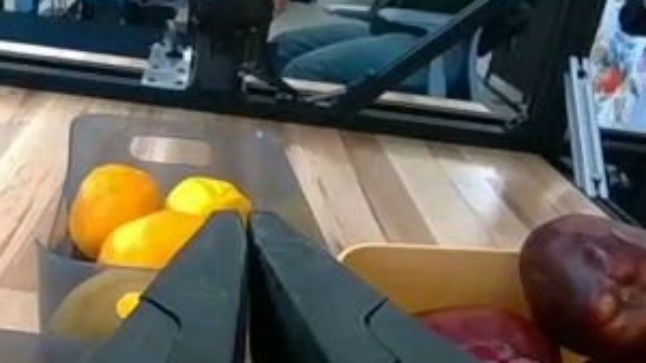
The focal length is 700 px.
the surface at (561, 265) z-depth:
13.3 inches
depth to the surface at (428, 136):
31.7 inches
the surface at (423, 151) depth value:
29.9 inches
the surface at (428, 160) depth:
29.2 inches
